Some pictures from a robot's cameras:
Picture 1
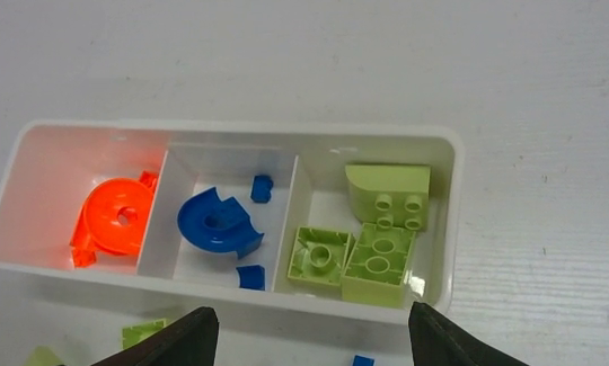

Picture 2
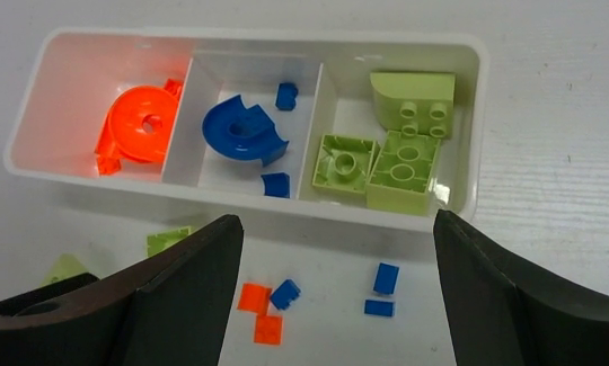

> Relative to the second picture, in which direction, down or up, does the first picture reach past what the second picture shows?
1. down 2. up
2
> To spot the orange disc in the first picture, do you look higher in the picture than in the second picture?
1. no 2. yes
1
